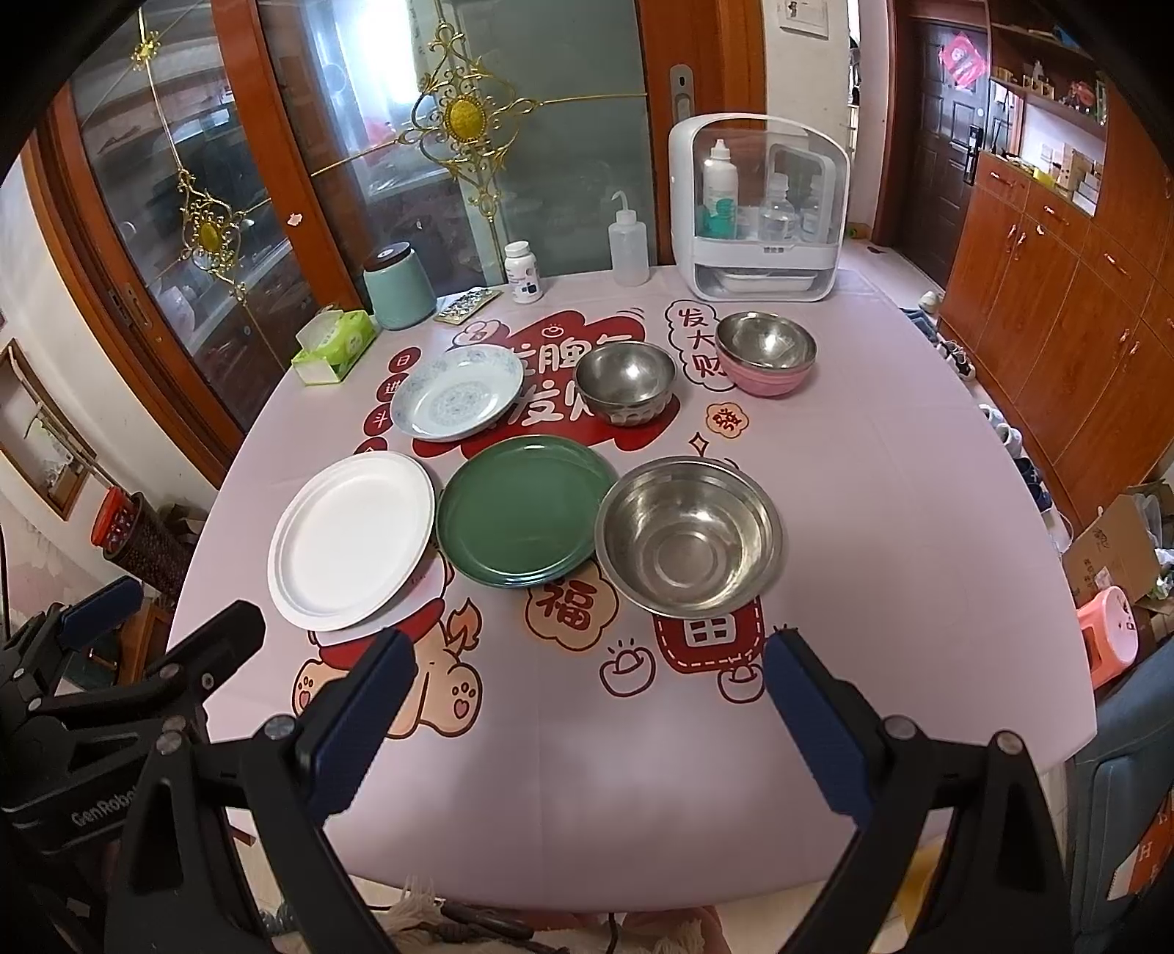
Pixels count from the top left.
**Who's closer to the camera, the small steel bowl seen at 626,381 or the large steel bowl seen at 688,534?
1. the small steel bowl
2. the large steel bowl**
2

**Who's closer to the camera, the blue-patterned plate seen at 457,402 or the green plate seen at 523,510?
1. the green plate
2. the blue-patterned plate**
1

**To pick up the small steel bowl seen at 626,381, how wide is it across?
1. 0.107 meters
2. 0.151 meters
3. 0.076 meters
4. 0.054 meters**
1

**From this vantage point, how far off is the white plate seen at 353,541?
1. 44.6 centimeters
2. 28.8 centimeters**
1

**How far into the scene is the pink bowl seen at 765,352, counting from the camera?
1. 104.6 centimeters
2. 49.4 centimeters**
2

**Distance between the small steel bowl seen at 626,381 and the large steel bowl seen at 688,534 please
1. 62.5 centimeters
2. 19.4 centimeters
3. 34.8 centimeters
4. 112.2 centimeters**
2

